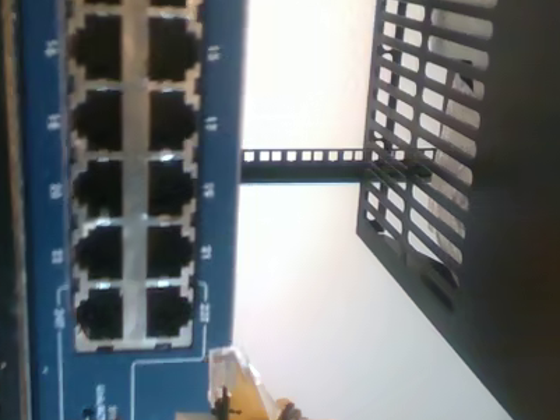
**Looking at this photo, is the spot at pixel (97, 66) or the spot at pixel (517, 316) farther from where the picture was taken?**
spot at pixel (517, 316)

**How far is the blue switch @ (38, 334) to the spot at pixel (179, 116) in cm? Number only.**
5.5

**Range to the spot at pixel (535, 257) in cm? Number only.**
36.8

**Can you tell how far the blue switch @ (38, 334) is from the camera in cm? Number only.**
17.8

